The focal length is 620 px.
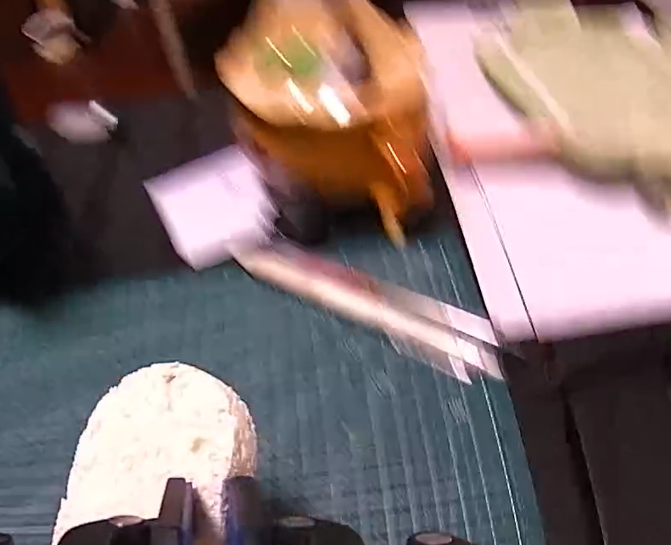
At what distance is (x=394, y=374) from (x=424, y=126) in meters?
0.128

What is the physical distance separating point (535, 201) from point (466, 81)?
0.329 feet

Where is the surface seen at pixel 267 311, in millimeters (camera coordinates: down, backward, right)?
(19, -306, -33)

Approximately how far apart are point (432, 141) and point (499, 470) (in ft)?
0.688

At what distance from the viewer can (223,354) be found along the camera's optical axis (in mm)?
291

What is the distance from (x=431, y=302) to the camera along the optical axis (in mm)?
295

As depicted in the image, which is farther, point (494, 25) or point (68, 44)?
point (68, 44)

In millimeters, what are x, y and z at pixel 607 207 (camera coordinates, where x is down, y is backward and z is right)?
(-39, -336, 156)

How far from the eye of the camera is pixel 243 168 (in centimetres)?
38.6

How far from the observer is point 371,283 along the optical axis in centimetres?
30.2

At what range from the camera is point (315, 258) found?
0.314 meters

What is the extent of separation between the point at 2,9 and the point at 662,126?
1931 millimetres

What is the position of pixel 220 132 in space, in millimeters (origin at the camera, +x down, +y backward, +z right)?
(-97, -423, -76)

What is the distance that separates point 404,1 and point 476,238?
146.2 cm

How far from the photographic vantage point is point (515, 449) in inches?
9.71

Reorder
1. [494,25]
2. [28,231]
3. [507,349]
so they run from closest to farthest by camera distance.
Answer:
[507,349]
[28,231]
[494,25]

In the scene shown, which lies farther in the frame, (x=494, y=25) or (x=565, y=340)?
(x=494, y=25)

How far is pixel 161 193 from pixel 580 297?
0.250m

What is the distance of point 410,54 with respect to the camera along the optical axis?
12.34 inches

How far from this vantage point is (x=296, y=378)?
279 mm

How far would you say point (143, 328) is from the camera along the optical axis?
0.306 m

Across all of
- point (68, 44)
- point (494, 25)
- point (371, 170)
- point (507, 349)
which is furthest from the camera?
point (68, 44)
